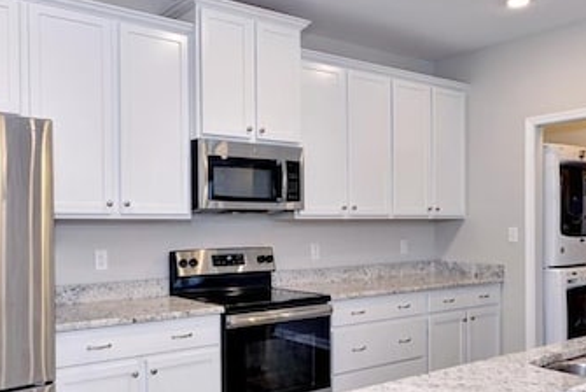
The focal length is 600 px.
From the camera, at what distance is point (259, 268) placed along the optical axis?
12.7 feet

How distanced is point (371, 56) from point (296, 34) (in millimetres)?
1194

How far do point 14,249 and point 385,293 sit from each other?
7.59 feet

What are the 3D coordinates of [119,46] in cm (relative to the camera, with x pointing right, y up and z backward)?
(-87, 74, -306)

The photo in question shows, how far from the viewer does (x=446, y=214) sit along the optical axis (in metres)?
4.71

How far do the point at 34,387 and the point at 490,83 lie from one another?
387 cm

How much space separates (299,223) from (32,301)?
2244 millimetres

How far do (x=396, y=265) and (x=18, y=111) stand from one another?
3.07 meters

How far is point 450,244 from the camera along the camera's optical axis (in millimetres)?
4966

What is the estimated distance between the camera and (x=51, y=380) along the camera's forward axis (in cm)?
226

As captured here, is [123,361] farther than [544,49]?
No

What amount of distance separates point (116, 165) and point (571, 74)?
3.07m

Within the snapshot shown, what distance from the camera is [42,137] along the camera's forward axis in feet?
7.62

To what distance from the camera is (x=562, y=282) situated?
4551 millimetres

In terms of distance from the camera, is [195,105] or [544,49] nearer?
[195,105]

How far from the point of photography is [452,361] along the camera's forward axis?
13.9 feet

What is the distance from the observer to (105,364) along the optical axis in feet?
8.50

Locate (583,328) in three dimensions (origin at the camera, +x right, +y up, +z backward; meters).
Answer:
(2.29, -1.06, -4.79)

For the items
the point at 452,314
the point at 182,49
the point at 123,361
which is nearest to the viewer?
the point at 123,361

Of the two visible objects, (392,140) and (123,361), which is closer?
(123,361)

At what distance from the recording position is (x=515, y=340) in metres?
4.49

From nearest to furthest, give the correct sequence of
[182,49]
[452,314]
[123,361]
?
[123,361] → [182,49] → [452,314]

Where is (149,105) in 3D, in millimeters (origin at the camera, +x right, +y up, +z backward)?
(-745, 457, -3140)
